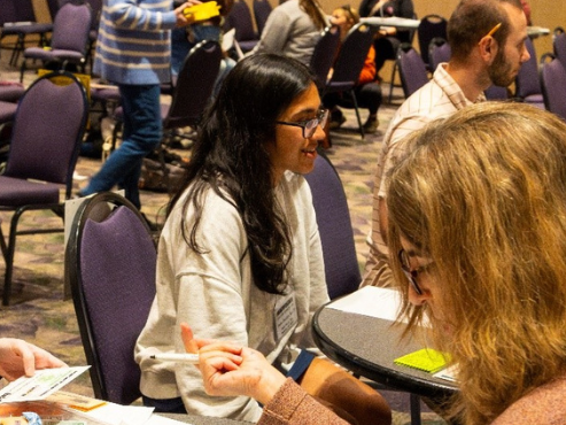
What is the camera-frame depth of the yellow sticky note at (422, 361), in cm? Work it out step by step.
Edge pixels: (394, 362), (450, 359)
Real size across the view ≈ 12.2 cm
Size in the image = √((450 − 394)² + (362 − 359)²) = 56 px
Focal length ≈ 1020 px
Distance = focal length × real size ÷ size in the image = 1020 × 12.2 ÷ 56 = 222.2 cm
